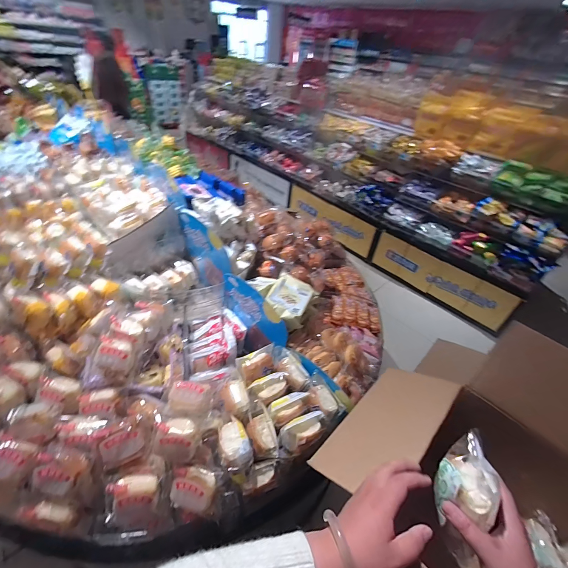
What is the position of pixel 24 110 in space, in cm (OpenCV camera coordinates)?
(-148.7, -99.7, 167.9)

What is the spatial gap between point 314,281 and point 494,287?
1.808 metres

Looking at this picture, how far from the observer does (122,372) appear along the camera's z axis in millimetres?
685

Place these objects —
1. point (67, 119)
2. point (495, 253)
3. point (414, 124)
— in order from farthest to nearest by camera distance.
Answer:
point (414, 124), point (495, 253), point (67, 119)

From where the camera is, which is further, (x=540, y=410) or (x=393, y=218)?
(x=393, y=218)

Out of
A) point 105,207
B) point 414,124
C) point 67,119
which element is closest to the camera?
point 105,207

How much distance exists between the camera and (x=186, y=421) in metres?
0.608

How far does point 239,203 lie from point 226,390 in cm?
69.8

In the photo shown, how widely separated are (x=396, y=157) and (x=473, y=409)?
224.7cm

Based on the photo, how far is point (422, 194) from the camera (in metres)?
2.322

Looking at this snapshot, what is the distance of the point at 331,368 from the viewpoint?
0.769m

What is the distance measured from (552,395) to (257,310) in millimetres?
701

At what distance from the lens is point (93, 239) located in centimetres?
88.6

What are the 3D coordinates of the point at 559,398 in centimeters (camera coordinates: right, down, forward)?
(58.4, 24.2, 62.0)

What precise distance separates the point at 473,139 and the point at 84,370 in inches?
104.98

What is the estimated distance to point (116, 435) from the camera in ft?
1.937

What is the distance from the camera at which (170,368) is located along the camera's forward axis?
752mm

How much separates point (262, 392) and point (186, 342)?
0.929ft

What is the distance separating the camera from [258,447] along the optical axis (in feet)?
2.021

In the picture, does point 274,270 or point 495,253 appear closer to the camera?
point 274,270

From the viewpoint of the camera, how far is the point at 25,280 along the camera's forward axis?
30.04 inches

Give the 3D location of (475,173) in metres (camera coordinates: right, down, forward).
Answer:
(1.347, -0.779, 2.057)

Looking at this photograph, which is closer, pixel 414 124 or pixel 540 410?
pixel 540 410
